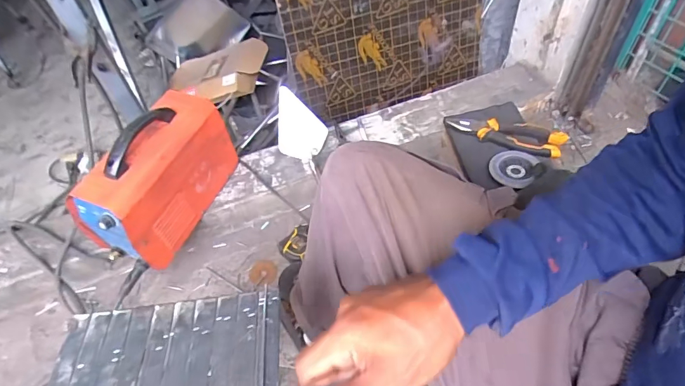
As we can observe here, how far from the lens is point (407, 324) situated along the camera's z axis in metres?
0.276

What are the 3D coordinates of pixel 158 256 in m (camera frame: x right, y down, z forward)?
(-0.371, 0.128, 0.826)

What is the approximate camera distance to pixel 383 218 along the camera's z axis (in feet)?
1.443

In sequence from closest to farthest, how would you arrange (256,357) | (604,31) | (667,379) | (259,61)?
(667,379) → (256,357) → (604,31) → (259,61)

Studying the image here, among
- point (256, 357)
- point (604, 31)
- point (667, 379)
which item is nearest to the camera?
point (667, 379)

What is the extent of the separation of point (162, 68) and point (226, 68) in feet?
1.036

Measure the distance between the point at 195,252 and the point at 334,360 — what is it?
801 millimetres

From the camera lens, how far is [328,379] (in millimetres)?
289

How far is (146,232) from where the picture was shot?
796 millimetres

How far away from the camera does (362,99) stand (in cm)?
117.2

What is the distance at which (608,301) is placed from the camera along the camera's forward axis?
376mm

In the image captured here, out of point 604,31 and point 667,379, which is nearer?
point 667,379

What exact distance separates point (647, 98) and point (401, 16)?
683 mm

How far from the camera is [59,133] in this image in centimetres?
172.1

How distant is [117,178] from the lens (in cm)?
75.0

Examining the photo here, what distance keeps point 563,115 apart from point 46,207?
173.5cm

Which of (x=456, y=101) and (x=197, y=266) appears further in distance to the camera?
(x=456, y=101)

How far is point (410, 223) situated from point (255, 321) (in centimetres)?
21.0

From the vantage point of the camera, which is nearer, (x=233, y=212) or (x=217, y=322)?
(x=217, y=322)

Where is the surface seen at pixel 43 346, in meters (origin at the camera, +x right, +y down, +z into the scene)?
(-0.646, 0.331, 0.888)

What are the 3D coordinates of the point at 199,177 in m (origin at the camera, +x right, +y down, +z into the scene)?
(-0.313, -0.034, 0.899)

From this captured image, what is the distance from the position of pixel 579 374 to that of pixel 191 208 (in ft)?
2.523

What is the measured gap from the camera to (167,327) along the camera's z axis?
476 mm
